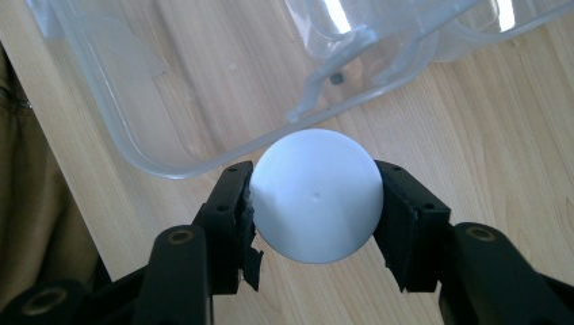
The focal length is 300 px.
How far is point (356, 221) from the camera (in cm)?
8.5
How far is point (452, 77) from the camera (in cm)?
27.1
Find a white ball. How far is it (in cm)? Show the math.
Location: (316, 186)
Endpoints: (316, 129), (316, 262)
Size in pixels = 262 − 129 = 133 px
True size ≈ 3.8 cm
Distance = focal length × true size / size in pixels = 300 × 3.8 / 133 = 8.6 cm
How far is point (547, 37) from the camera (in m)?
0.278
